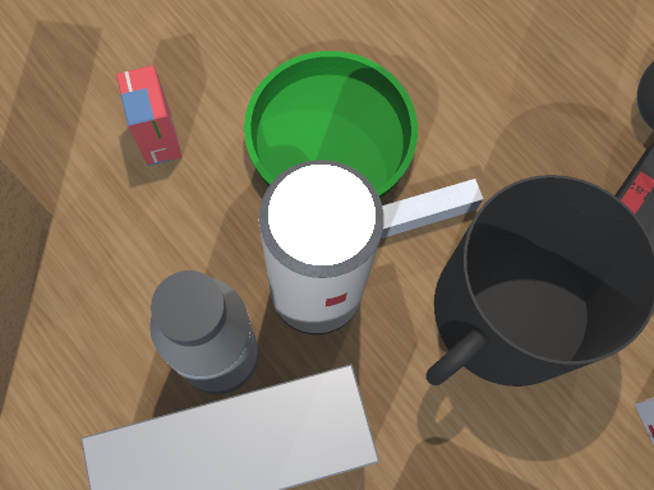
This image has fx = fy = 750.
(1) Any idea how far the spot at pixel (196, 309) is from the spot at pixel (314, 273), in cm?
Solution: 5cm
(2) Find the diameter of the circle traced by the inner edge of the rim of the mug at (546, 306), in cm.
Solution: 9cm
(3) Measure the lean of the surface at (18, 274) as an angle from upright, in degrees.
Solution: 0 degrees
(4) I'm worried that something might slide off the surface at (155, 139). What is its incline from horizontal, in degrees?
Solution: 90 degrees
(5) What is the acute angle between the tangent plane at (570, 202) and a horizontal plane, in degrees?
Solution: 89 degrees
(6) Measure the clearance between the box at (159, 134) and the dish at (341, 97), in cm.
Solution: 4cm
